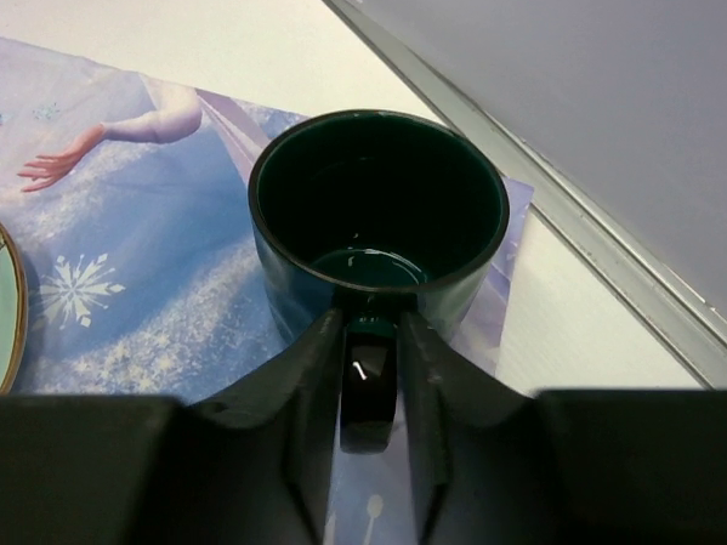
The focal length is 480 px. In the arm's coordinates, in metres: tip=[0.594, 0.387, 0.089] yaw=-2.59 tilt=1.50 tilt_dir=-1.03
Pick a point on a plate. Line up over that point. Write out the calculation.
Plate: pixel (5, 278)
Going straight down, the gripper lands at: (369, 318)
Gap right in the image ≈ -0.155 m
Gap up in the image ≈ 0.042 m
Image right, in the arm's axes = (cos(yaw), sin(yaw)) = (cos(-2.59), sin(-2.59)) = (-0.852, -0.524)
Image up, in the arm's axes = (-sin(yaw), cos(yaw)) = (0.524, -0.852)
Move = gap right × image right + gap up × image up = -0.155 × (-0.852, -0.524) + 0.042 × (0.524, -0.852) = (0.154, 0.045) m
New position = tip + move = (0.594, 0.387) + (0.154, 0.045) = (0.748, 0.432) m
Length of the move = √(0.154² + 0.045²) = 0.160 m
Lined up to begin with (within 0.02 m)? 0.160 ≥ 0.02, so no
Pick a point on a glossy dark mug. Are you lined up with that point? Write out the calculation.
Glossy dark mug: pixel (380, 210)
Going straight down, the gripper lands at: (369, 318)
Gap right in the image ≈ 0.007 m
Gap up in the image ≈ 0.069 m
Image right, in the arm's axes = (cos(yaw), sin(yaw)) = (cos(-2.59), sin(-2.59)) = (-0.852, -0.524)
Image up, in the arm's axes = (-sin(yaw), cos(yaw)) = (0.524, -0.852)
Move = gap right × image right + gap up × image up = 0.007 × (-0.852, -0.524) + 0.069 × (0.524, -0.852) = (0.030, -0.062) m
New position = tip + move = (0.594, 0.387) + (0.030, -0.062) = (0.624, 0.325) m
Length of the move = √(0.030² + (-0.062)²) = 0.069 m
Lined up (within 0.02 m)? 0.069 ≥ 0.02, so no
